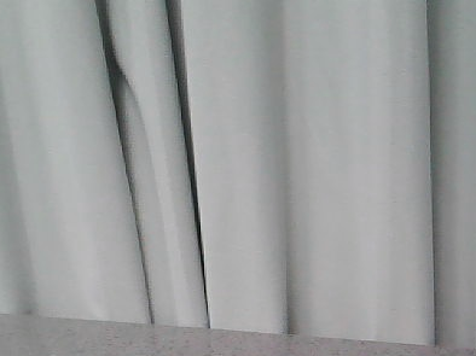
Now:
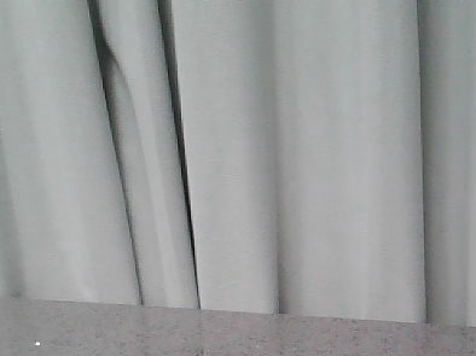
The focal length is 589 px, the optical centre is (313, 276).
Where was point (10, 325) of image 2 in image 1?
[21, 344]
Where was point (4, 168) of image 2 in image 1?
[16, 186]
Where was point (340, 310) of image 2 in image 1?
[348, 331]
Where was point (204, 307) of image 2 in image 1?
[214, 326]
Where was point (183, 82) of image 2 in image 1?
[194, 105]
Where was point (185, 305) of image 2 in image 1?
[195, 325]
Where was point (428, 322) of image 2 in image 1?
[437, 345]
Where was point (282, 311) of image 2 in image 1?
[291, 332]
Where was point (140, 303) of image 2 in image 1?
[150, 322]
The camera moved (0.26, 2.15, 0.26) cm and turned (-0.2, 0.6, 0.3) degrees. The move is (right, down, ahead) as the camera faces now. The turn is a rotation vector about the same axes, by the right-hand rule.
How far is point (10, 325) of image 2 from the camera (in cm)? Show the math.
In image 1: (21, 344)
Lens distortion: small
Corrected for the turn = (21, 344) rotated by (0.2, -0.6, -0.3) degrees = (14, 344)
Shift in y = 344 − 325 = 19 px
Pixels from centre = 344 − 276 = 68 px
Depth = (focal length × move down − pixels from centre × move ahead) ÷ shift = (589 × 2.15 − 68 × 0.26) ÷ 19 = (1266.35 − 17.68) ÷ 19 = 1248.67 ÷ 19 = 65.7 cm
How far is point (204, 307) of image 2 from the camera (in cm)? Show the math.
In image 1: (214, 326)
Lens distortion: small
Corrected for the turn = (214, 326) rotated by (0.2, -0.6, -0.3) degrees = (208, 325)
Shift in y = 325 − 307 = 18 px
Pixels from centre = 325 − 276 = 49 px
Depth = (focal length × move down − pixels from centre × move ahead) ÷ shift = (589 × 2.15 − 49 × 0.26) ÷ 18 = (1266.35 − 12.74) ÷ 18 = 1253.61 ÷ 18 = 69.6 cm
